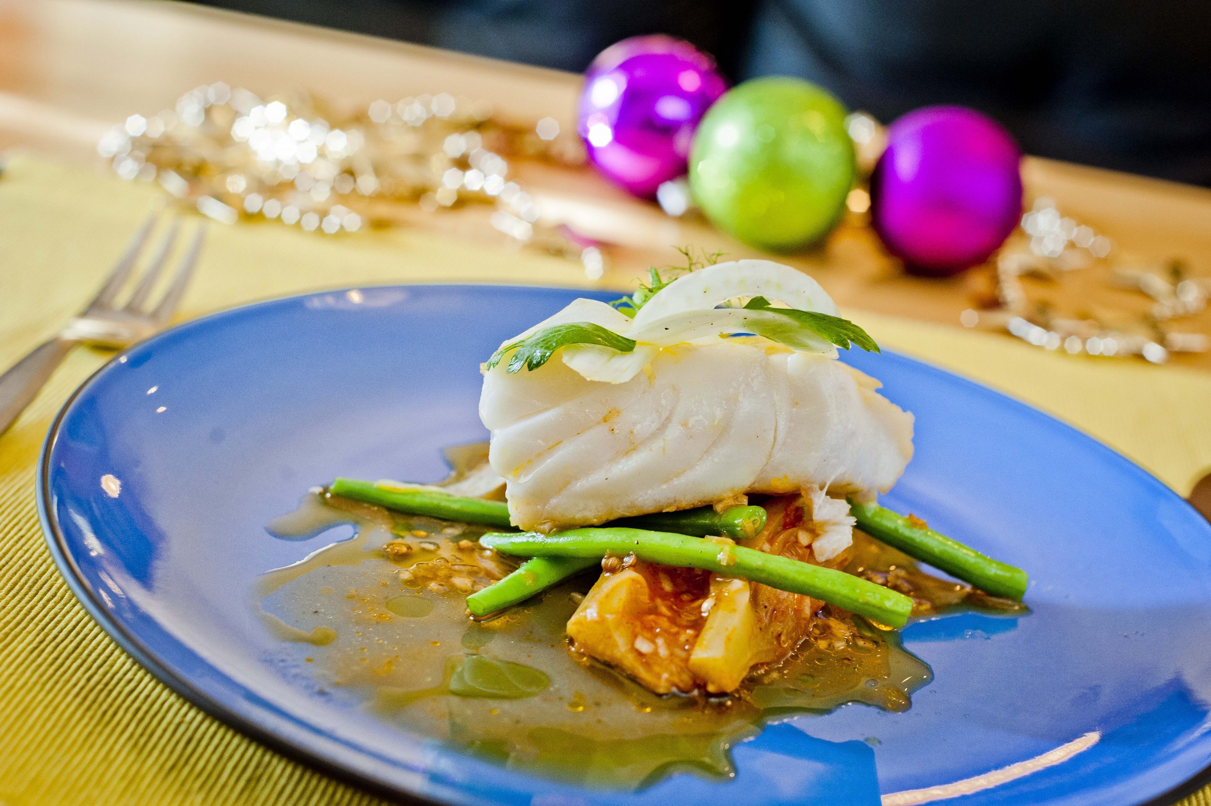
Operator: Which is farther from the spot the photo was taken from, the green christmas bauble at (773, 163) or the white cod fillet at (687, 431)? Answer in JSON.
Robot: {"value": "green christmas bauble"}
Operator: Which one's further back, the spot at (651, 85) or the green bean at (716, 562)? Answer in JSON.
Robot: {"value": "spot at (651, 85)"}
Operator: What's the camera depth reading for the magenta christmas bauble at (946, 189)? (in cm) Answer in JSON.
Robot: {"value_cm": 54.4}
Operator: Kindly provide the distance between the green christmas bauble at (773, 163) and the white cod fillet at (687, 431). (in cm) Answer in JSON.
Robot: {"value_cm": 21.5}
